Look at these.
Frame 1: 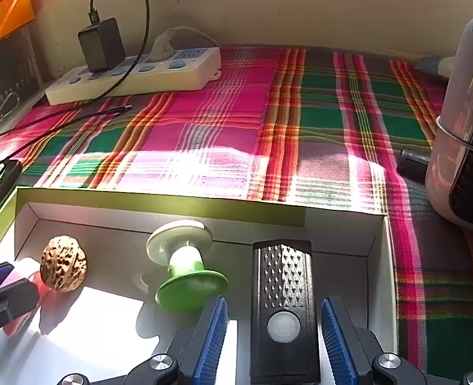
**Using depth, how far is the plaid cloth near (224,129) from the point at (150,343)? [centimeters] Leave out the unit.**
17.7

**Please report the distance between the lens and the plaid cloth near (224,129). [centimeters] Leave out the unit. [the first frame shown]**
25.1

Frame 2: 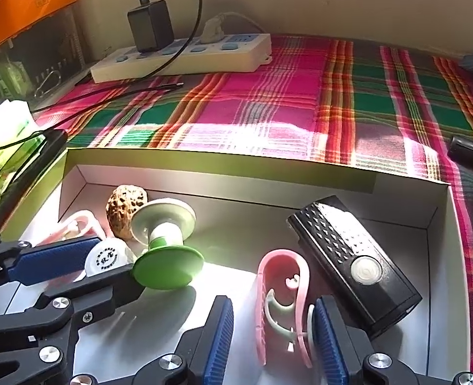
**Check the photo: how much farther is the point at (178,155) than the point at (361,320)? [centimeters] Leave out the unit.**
6.7

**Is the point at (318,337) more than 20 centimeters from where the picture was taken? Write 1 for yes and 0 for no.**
0

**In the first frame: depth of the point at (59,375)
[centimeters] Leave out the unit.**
12.1

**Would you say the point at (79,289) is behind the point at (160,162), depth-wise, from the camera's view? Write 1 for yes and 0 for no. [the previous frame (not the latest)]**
0

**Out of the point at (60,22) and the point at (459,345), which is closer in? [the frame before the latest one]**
point at (459,345)

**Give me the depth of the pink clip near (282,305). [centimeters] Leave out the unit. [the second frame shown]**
11.9

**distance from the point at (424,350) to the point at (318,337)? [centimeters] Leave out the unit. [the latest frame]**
5.1

